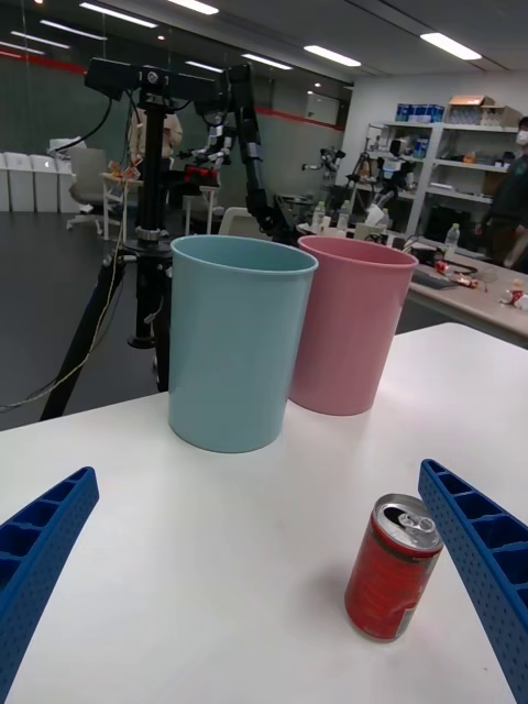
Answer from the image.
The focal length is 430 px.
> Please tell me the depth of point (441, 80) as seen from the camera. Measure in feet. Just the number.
21.8
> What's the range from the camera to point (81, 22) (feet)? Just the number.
18.0
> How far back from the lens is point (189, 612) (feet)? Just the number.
1.1
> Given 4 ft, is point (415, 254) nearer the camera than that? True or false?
false
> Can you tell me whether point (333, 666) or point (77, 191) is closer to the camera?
point (333, 666)
